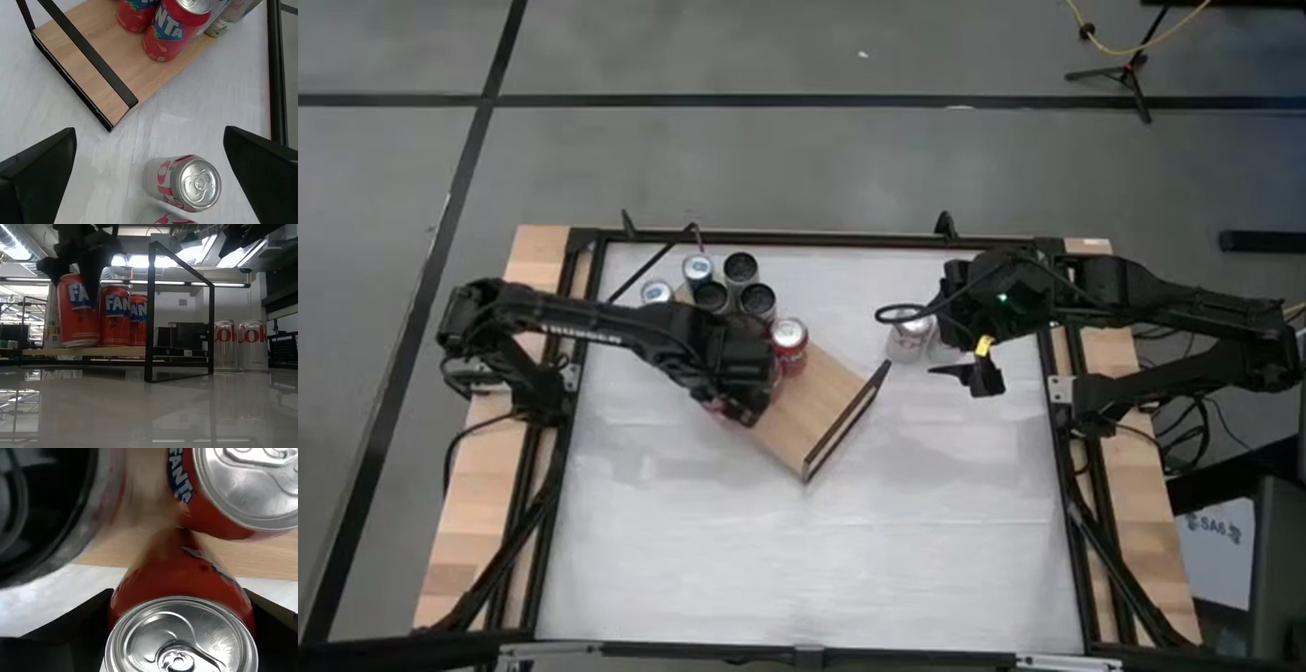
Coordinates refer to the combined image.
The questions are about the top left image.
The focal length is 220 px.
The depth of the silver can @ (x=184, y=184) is 9.6 inches.
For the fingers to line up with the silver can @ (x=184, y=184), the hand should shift 2.1 inches right.
